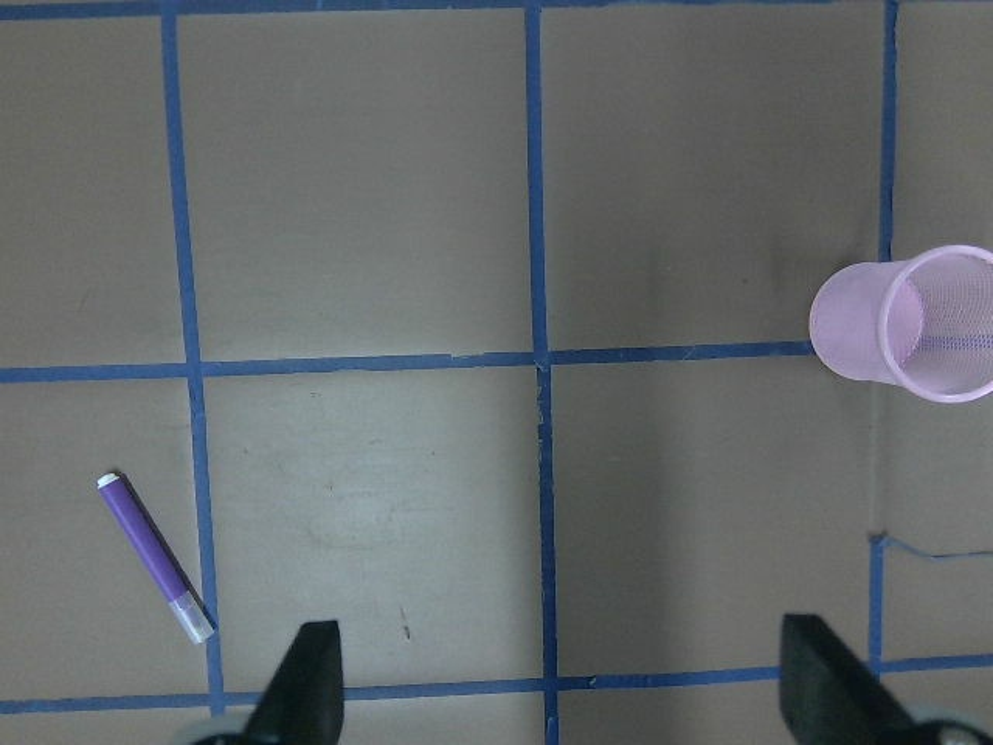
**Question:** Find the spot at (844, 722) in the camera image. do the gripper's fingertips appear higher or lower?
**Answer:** higher

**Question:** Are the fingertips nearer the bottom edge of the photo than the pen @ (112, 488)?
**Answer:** yes

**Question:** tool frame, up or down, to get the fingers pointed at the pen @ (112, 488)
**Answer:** down

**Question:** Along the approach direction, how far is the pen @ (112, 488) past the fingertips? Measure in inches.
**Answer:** about 13.1in

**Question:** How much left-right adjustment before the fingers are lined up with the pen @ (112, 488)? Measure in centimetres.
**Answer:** left 28.4cm

